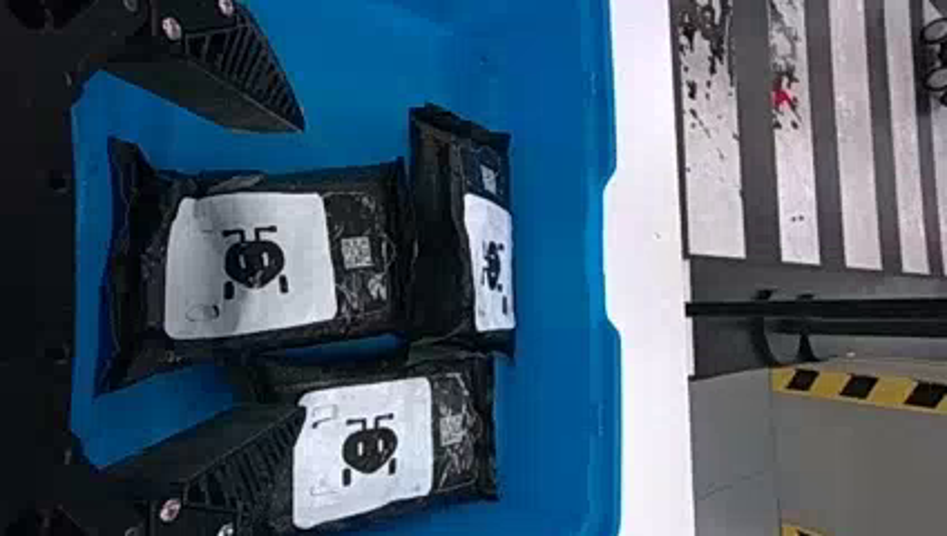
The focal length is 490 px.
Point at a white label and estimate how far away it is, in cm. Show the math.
Pixel: (251, 278)
Opposite edges: (238, 195), (252, 331)
Apparent size = √((252 - 238)² + (331 - 195)²) = 137 px
True size ≈ 5.4 cm
Depth = focal length × true size / apparent size = 490 × 5.4 / 137 = 19.3 cm
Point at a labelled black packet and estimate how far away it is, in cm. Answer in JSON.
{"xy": [396, 441], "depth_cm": 21.8}
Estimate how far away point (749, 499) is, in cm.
181.0
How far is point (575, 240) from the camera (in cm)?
26.5
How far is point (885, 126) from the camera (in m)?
3.06
